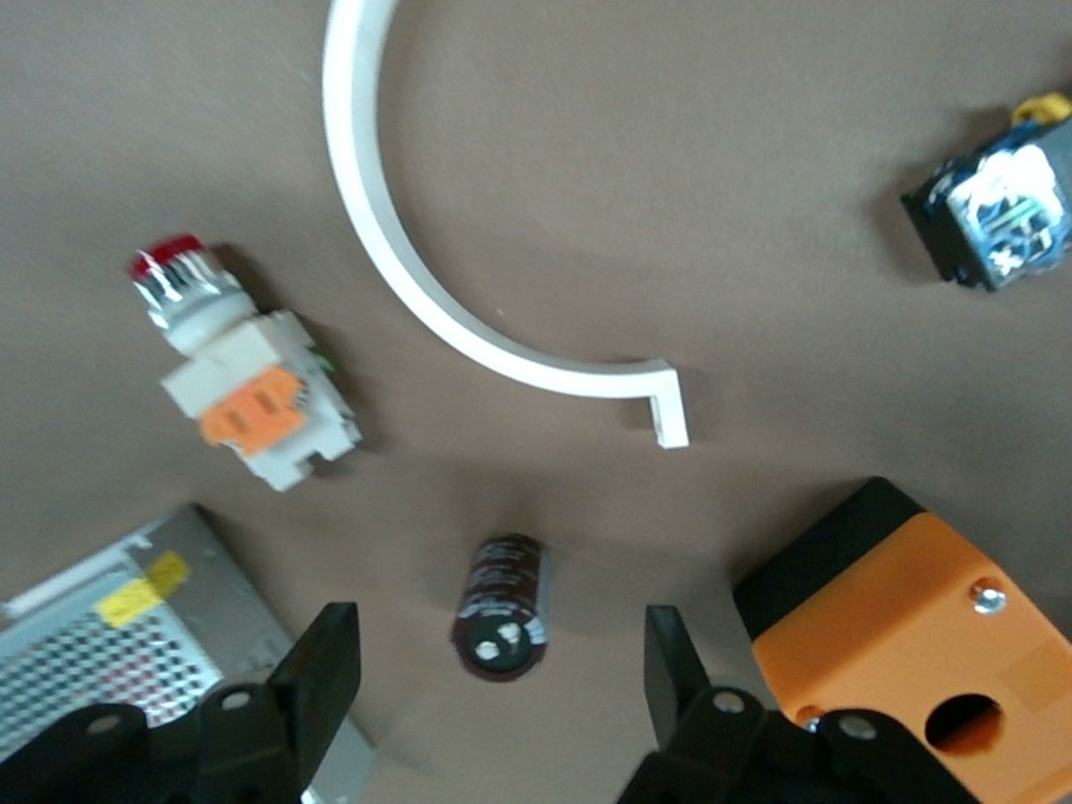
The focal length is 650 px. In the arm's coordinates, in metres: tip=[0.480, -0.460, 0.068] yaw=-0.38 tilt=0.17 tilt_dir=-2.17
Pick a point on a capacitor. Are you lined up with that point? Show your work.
Capacitor: at (505, 607)
Going straight down, the gripper lands at: (511, 583)
Error right in the picture ≈ -0.002 m
Error up in the picture ≈ -0.003 m
Picture right, in the arm's axes = (cos(yaw), sin(yaw)) = (cos(-0.38), sin(-0.38)) = (0.929, -0.371)
Picture up, in the arm's axes = (-sin(yaw), cos(yaw)) = (0.371, 0.929)
Move = error right × picture right + error up × picture up = -0.002 × (0.929, -0.371) + (-0.003) × (0.371, 0.929) = (-0.003, -0.002) m
Goal = tip + move = (0.480, -0.460) + (-0.003, -0.002) = (0.477, -0.462) m
Distance to move = √((-0.003)² + (-0.002)²) = 0.004 m
Lined up (within 0.02 m)? 0.004 < 0.02, so yes
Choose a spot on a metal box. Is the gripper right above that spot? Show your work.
Metal box: at (101, 637)
Going straight down, the gripper lands at: (511, 583)
Error right in the picture ≈ -0.135 m
Error up in the picture ≈ -0.021 m
Picture right, in the arm's axes = (cos(yaw), sin(yaw)) = (cos(-0.38), sin(-0.38)) = (0.929, -0.371)
Picture up, in the arm's axes = (-sin(yaw), cos(yaw)) = (0.371, 0.929)
Move = error right × picture right + error up × picture up = -0.135 × (0.929, -0.371) + (-0.021) × (0.371, 0.929) = (-0.133, 0.031) m
Goal = tip + move = (0.480, -0.460) + (-0.133, 0.031) = (0.347, -0.429) m
Distance to move = √((-0.133)² + 0.031²) = 0.137 m
Lined up (within 0.02 m)? 0.137 ≥ 0.02, so no
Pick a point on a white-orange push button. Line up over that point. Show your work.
White-orange push button: at (258, 384)
Going straight down, the gripper lands at: (511, 583)
Error right in the picture ≈ -0.075 m
Error up in the picture ≈ 0.062 m
Picture right, in the arm's axes = (cos(yaw), sin(yaw)) = (cos(-0.38), sin(-0.38)) = (0.929, -0.371)
Picture up, in the arm's axes = (-sin(yaw), cos(yaw)) = (0.371, 0.929)
Move = error right × picture right + error up × picture up = -0.075 × (0.929, -0.371) + 0.062 × (0.371, 0.929) = (-0.047, 0.085) m
Goal = tip + move = (0.480, -0.460) + (-0.047, 0.085) = (0.433, -0.375) m
Distance to move = √((-0.047)² + 0.085²) = 0.097 m
Lined up already (within 0.02 m)? 0.097 ≥ 0.02, so no
